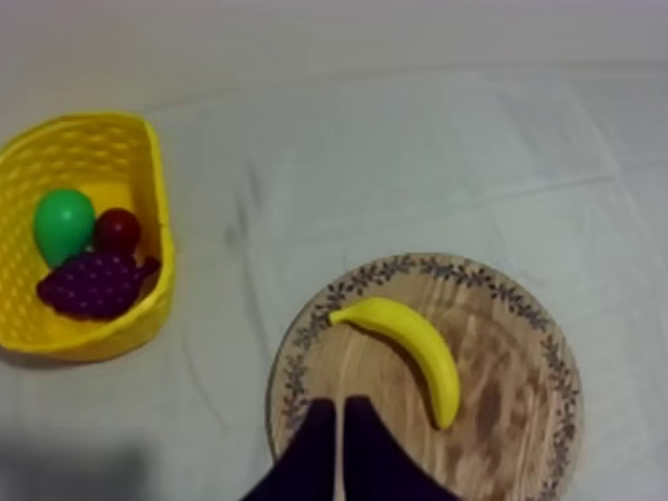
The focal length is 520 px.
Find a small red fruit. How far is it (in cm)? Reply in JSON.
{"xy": [118, 229], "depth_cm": 50.0}
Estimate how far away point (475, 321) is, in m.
0.530
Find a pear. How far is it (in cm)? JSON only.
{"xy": [64, 224], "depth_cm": 48.0}
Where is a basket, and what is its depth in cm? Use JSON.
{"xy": [6, 320], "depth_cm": 41.4}
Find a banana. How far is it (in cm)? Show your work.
Pixel: (424, 341)
Opposite edges: (358, 300), (459, 400)
Size in the image = sqrt((459 - 358)^2 + (400 - 300)^2) = 142 px
Real size: about 14.4 cm
Distance from the camera = focal length * real size / size in the image = 520 * 14.4 / 142 = 52.7 cm
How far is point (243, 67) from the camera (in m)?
0.603
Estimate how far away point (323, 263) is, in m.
0.556
